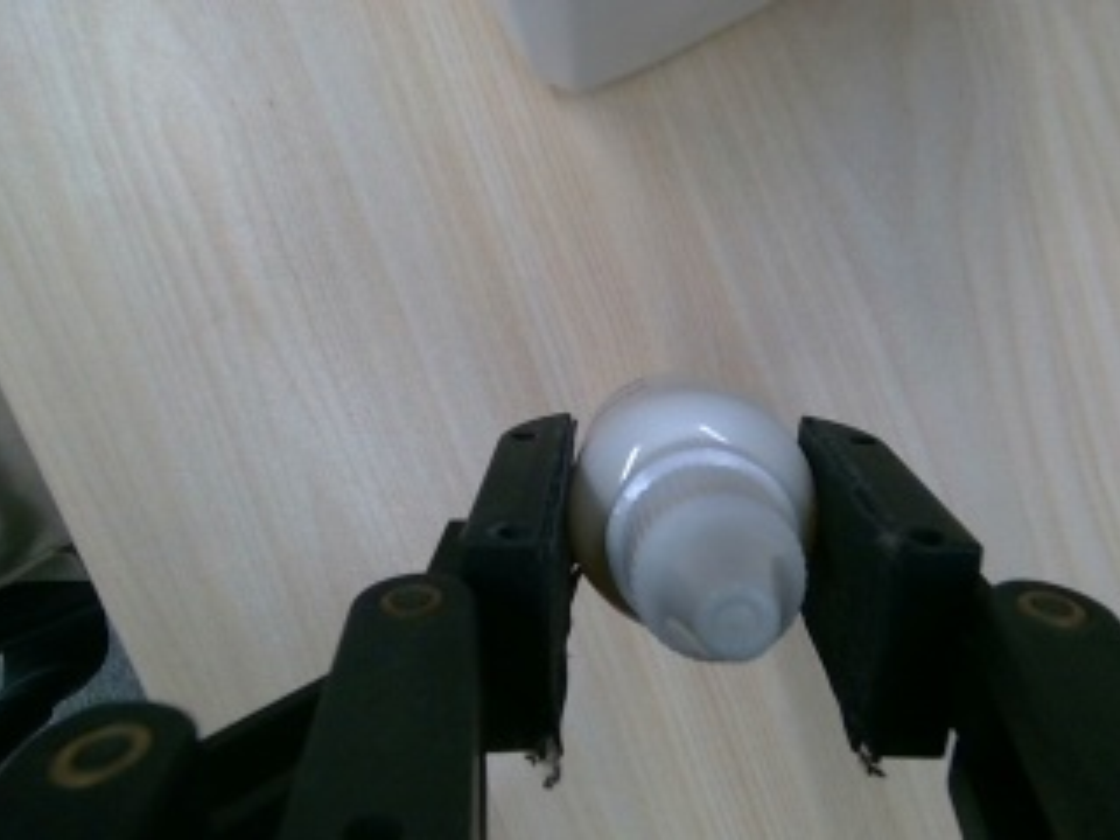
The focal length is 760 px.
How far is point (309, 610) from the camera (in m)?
0.212
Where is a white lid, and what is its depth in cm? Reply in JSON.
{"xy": [705, 533], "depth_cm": 7.6}
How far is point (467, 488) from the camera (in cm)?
20.9
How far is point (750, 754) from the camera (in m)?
0.225
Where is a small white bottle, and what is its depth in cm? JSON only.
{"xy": [694, 488], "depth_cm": 8.0}
